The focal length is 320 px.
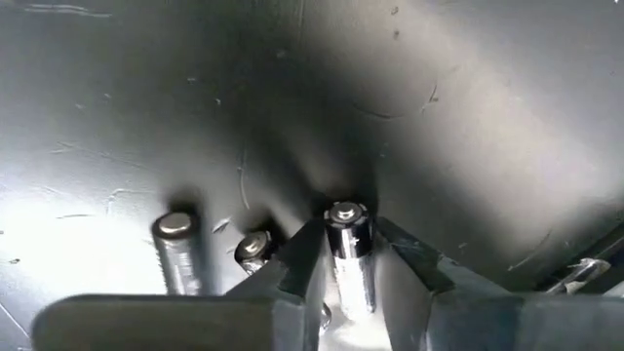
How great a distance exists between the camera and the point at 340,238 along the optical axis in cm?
9.9

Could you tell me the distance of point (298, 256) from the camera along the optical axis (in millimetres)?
75

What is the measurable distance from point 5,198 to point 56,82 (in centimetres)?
4.0

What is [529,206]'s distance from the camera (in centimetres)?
11.9

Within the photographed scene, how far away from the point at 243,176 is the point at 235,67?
3.2 centimetres

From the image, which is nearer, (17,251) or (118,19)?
(118,19)

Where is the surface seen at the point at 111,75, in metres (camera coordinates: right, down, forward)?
(-0.049, -0.025, 0.077)

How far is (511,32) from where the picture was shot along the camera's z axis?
8.5 cm

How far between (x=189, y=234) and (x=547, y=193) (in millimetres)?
128

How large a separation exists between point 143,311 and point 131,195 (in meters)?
0.07

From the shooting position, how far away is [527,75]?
3.62 inches

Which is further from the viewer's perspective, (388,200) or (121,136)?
(388,200)

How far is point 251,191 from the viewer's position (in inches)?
3.89

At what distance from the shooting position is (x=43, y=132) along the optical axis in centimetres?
8.1

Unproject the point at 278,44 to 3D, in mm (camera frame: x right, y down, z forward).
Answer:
(-9, -33, 79)

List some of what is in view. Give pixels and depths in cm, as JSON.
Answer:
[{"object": "dark cylindrical battery", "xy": [349, 254], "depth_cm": 10.2}]

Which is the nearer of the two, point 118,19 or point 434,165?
point 118,19

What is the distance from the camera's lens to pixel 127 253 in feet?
0.34
